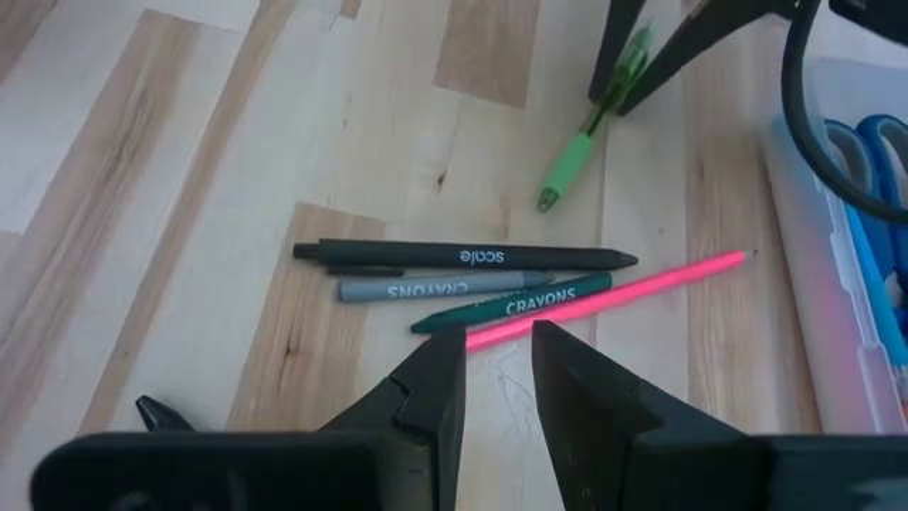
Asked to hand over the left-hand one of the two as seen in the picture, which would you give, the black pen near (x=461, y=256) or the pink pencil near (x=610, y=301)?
the black pen
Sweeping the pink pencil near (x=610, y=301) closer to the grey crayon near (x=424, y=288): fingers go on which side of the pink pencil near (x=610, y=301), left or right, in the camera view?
right
